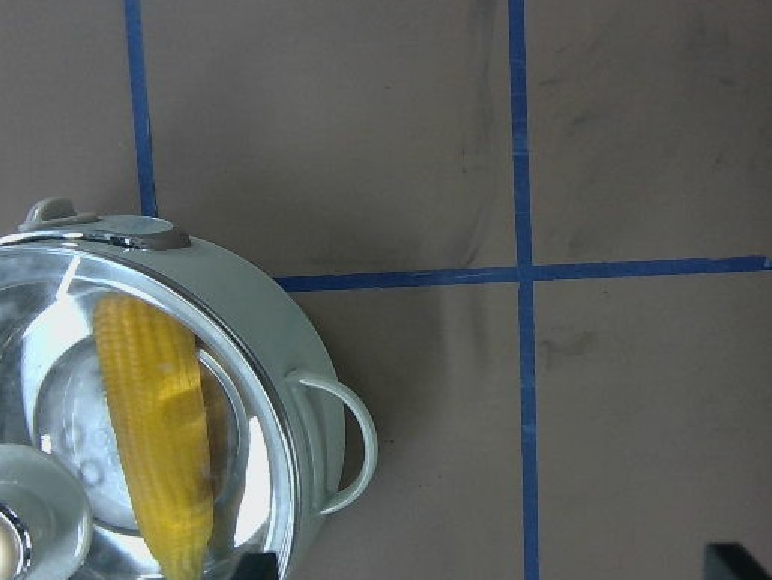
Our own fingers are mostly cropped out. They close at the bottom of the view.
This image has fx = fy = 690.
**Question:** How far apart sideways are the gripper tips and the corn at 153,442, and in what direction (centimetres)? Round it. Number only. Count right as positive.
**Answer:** -16

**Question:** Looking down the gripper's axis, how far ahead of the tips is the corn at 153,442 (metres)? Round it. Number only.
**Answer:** 0.21

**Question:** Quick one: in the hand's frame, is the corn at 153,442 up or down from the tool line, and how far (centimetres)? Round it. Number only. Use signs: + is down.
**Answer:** 4

